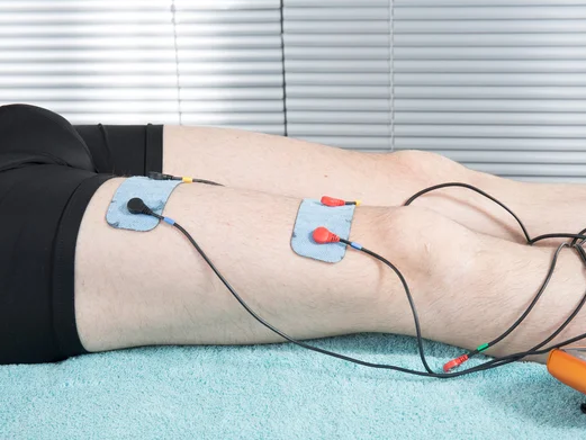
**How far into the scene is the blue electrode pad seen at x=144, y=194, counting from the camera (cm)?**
Approximately 102.9 centimetres.

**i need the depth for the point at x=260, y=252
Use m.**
1.001 metres or so.

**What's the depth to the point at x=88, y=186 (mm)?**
It's about 1038 millimetres away.

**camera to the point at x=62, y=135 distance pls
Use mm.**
Roughly 1125 millimetres from the viewpoint.

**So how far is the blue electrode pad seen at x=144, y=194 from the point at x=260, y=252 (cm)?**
My estimate is 11.6 centimetres.

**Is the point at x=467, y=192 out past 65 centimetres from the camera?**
yes

